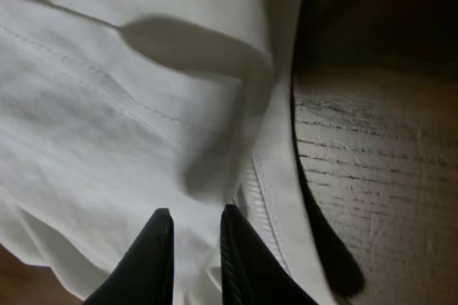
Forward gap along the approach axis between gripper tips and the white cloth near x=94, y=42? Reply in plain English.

Along where the gripper points, the separation between its tips and the white cloth near x=94, y=42 is 5 centimetres.

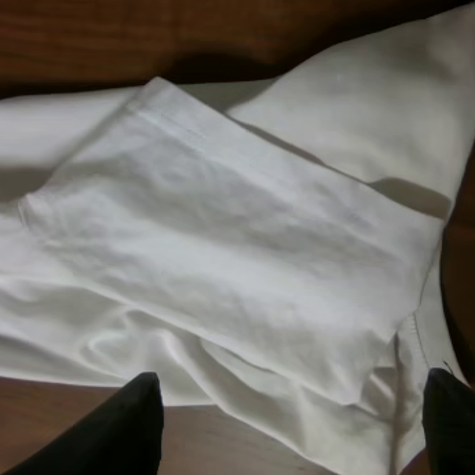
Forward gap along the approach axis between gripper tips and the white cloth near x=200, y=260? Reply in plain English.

Along where the gripper points, the separation between its tips and the white cloth near x=200, y=260 is 12 centimetres.

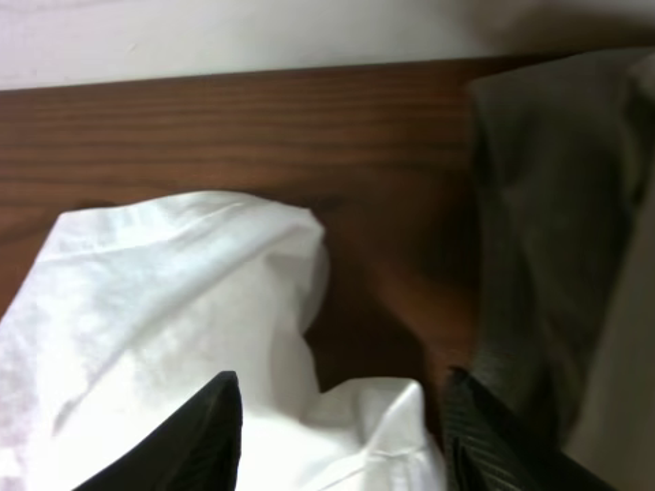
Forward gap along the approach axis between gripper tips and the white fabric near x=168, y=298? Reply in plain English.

Along where the gripper points, the separation between its tips and the white fabric near x=168, y=298 is 9 centimetres.

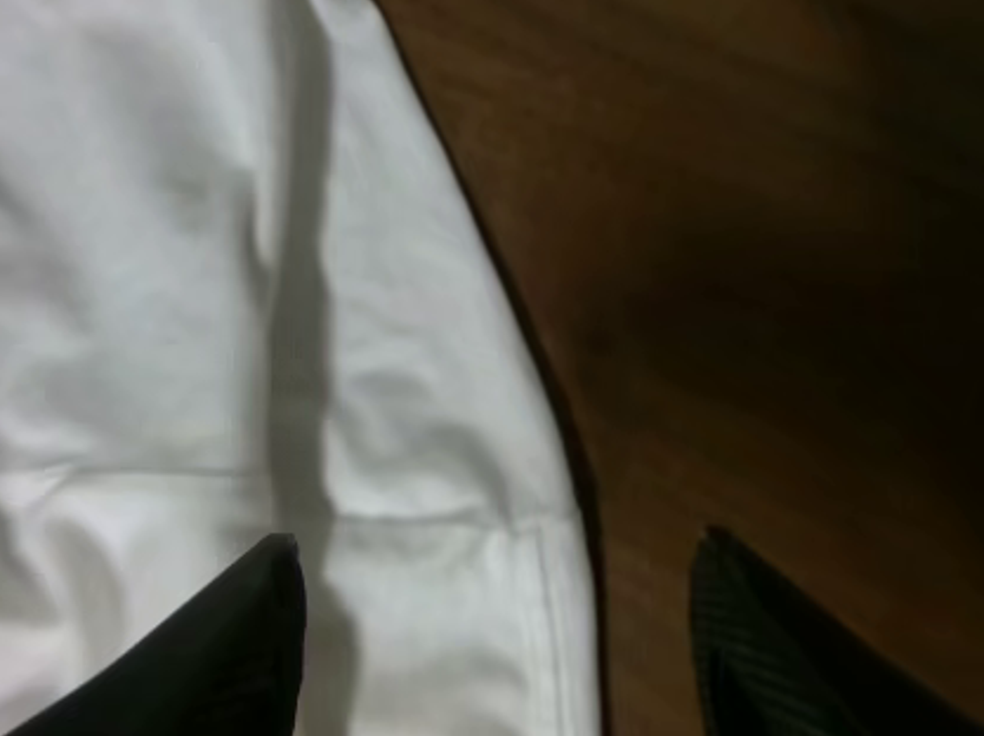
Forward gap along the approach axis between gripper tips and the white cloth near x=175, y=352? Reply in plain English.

Along where the gripper points, the separation between its tips and the white cloth near x=175, y=352 is 10 centimetres.

